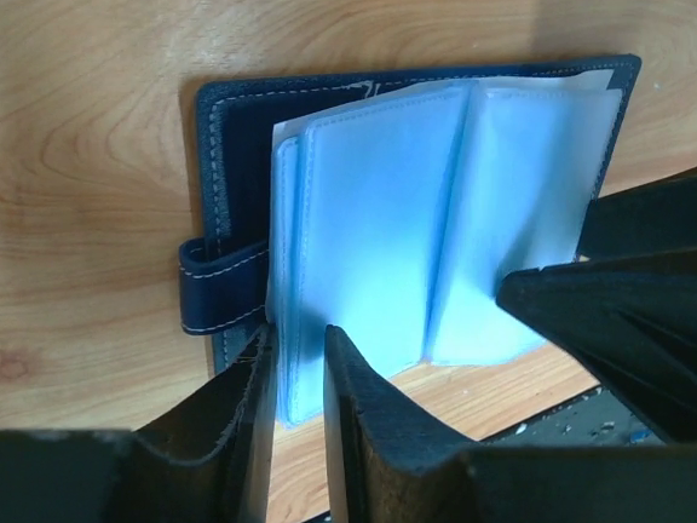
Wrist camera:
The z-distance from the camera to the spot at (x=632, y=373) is 6.1 in.
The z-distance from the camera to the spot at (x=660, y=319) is 5.5 in.
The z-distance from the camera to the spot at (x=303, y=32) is 5.0 in.
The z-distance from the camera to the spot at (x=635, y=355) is 5.9 in.
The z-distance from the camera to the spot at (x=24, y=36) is 3.9 in.
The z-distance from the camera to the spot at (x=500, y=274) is 6.9 in.
